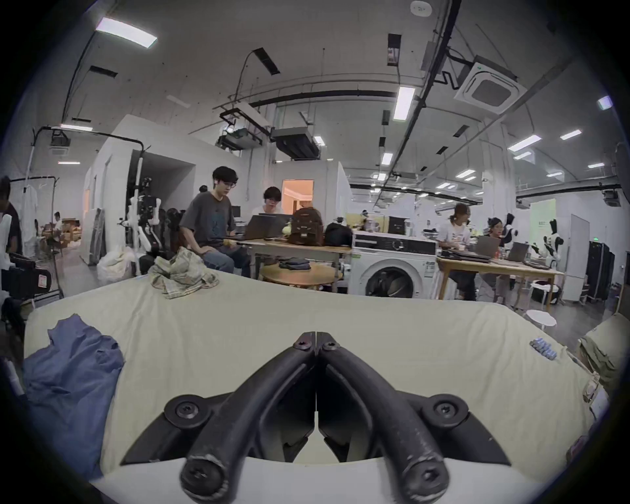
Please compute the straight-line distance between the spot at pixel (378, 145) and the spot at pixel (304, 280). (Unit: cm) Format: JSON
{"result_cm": 723}
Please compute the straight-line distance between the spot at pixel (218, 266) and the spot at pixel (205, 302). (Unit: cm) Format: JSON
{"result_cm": 80}
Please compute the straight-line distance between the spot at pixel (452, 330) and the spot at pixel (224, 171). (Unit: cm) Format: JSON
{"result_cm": 187}
